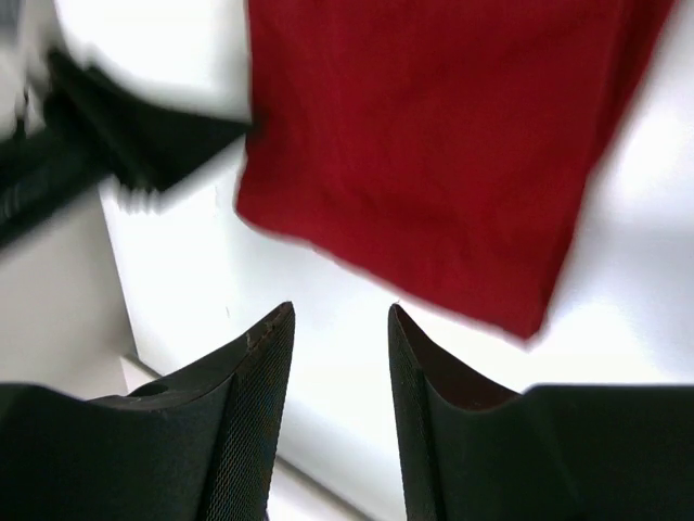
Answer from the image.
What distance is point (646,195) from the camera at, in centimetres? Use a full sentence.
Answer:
In camera coordinates, point (646,195) has a depth of 19.8 cm.
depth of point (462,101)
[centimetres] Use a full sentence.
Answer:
Along the camera's viewing axis, point (462,101) is 22.6 cm out.
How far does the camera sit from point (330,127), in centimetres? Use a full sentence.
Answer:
Along the camera's viewing axis, point (330,127) is 28.8 cm out.
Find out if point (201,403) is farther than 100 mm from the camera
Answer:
no
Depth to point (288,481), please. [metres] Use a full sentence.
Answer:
Point (288,481) sits 0.487 m from the camera.
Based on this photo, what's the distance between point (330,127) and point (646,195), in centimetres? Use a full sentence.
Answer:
The distance separating point (330,127) and point (646,195) is roughly 18.8 cm.
